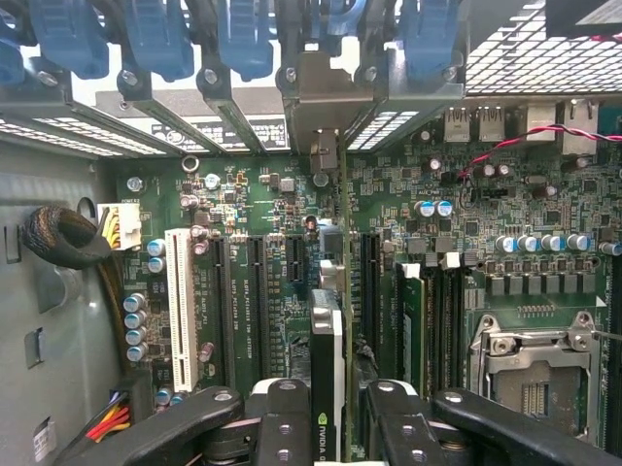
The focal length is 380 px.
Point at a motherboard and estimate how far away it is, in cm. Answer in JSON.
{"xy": [473, 277], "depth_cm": 21.4}
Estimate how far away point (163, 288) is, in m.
0.209
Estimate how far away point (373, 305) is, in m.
0.210
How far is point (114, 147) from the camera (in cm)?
16.6
